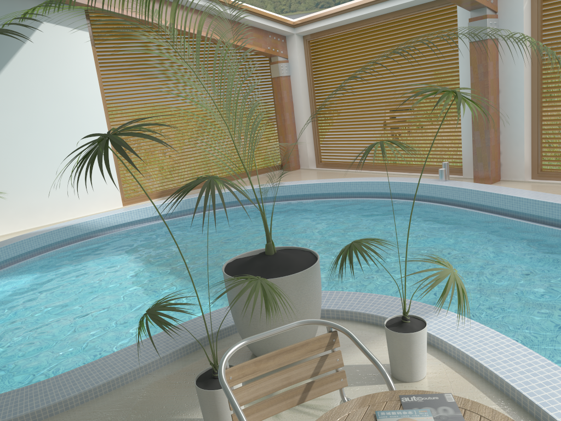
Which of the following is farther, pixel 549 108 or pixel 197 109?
pixel 197 109

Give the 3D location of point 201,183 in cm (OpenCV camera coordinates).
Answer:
(-173, -58, 1067)

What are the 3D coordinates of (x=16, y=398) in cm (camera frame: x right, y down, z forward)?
(-166, 118, 305)

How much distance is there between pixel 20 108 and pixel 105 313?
4.89m

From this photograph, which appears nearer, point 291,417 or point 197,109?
point 291,417

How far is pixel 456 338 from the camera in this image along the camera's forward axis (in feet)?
10.2

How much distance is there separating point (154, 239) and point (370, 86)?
5.44 meters

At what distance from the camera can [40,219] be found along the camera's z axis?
8570mm

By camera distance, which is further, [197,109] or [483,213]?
[197,109]

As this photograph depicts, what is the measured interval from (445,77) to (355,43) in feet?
7.49

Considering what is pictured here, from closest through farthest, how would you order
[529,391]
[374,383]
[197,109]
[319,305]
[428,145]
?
[529,391], [374,383], [319,305], [428,145], [197,109]

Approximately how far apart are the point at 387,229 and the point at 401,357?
4151 millimetres

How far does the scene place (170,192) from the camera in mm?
10216

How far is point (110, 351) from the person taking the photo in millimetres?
4248

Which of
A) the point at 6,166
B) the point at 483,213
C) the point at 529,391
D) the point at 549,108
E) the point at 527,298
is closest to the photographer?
the point at 529,391

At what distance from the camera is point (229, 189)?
213 centimetres

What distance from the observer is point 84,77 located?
878 cm

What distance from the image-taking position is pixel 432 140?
9217 millimetres

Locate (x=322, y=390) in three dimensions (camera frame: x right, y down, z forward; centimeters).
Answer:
(19, 79, 213)

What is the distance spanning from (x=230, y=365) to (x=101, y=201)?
731 centimetres

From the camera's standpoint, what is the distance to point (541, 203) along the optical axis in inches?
241

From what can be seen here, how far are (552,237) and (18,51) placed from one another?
8463 millimetres

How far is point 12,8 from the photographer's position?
7.97 meters
